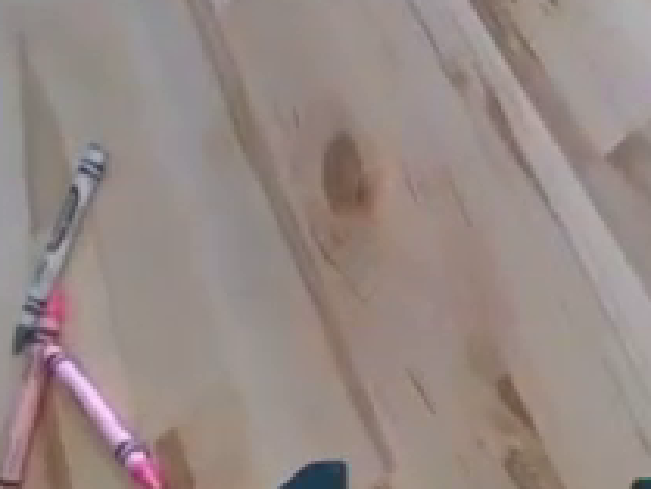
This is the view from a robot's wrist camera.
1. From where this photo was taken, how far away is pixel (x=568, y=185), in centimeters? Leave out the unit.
28.3
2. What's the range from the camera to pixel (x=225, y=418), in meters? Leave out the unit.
0.341
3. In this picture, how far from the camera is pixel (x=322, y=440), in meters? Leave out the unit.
0.311
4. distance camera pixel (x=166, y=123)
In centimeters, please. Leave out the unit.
41.5
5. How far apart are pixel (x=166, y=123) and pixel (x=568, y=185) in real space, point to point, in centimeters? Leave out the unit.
18.8
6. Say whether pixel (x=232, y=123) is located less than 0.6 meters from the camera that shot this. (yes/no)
yes
